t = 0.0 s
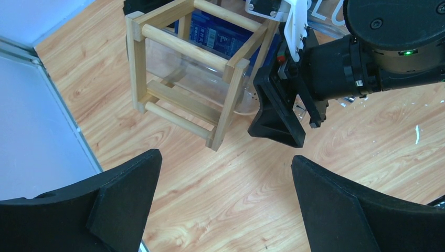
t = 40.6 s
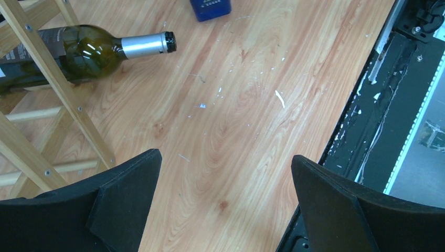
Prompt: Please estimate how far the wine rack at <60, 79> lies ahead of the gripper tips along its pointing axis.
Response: ~131 mm.

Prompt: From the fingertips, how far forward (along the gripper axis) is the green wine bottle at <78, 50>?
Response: ~173 mm.

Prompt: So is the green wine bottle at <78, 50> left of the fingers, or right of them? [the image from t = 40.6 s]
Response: Left.

